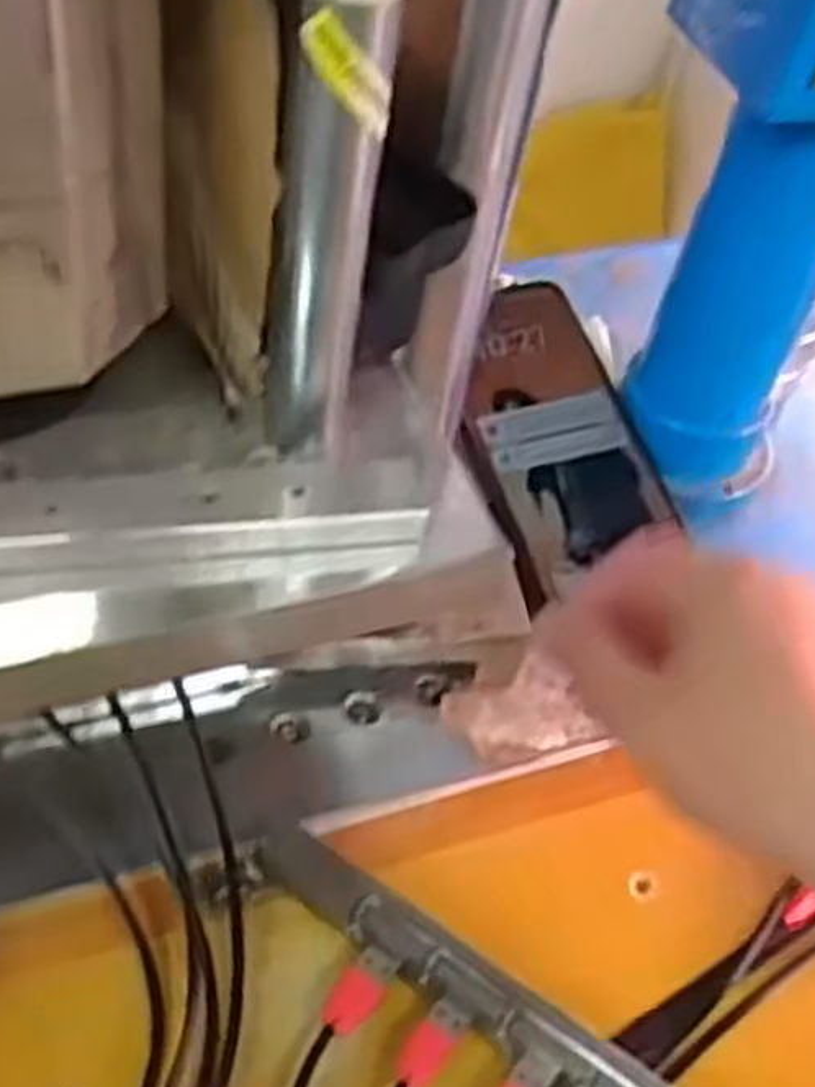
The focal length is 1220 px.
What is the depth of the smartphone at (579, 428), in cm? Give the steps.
Edges: (491, 299), (614, 549)
True size parallel to the image plane ≈ 12.4 cm
Size in the image = √((614 − 491)² + (549 − 299)²) = 279 px
Depth = focal length × true size ÷ size in the image = 1220 × 12.4 ÷ 279 = 54.2 cm
